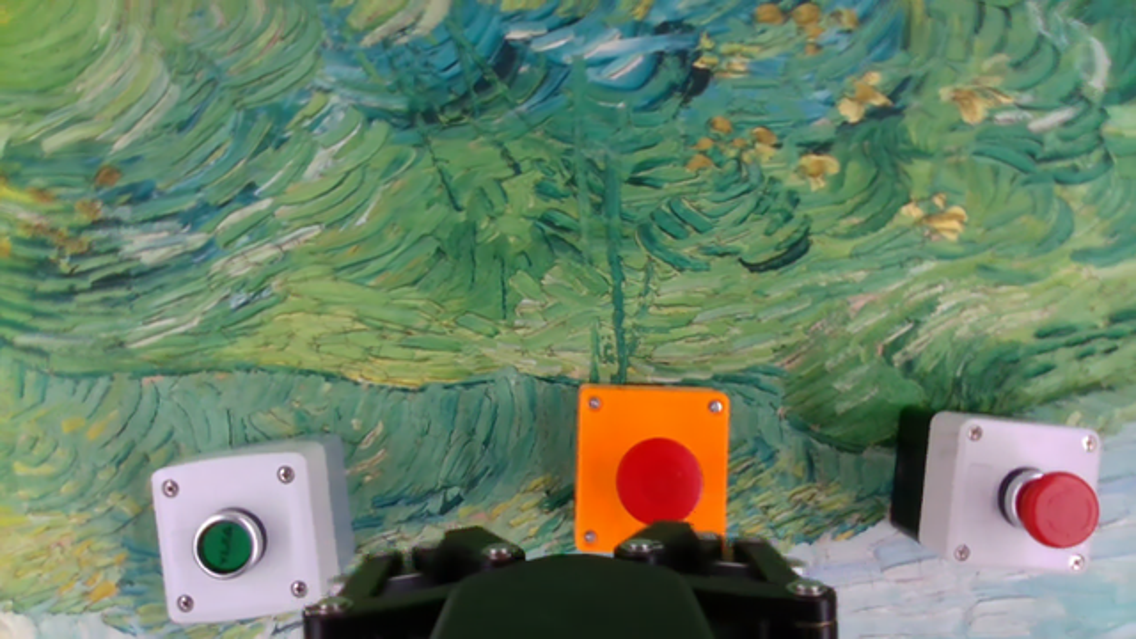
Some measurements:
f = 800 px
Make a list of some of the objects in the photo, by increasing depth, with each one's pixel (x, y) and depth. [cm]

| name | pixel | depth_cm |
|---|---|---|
| orange box with red button | [646, 455] | 36.5 |
| white box with green button | [261, 529] | 36.5 |
| white box with red button | [975, 490] | 38.9 |

